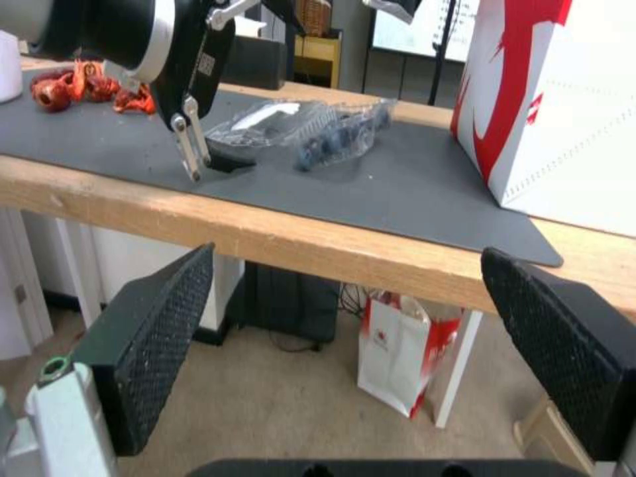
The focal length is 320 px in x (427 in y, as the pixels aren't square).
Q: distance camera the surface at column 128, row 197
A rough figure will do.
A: 262 mm
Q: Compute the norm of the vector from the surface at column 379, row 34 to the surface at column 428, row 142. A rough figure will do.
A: 2163 mm
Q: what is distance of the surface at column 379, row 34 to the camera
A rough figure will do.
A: 2386 mm
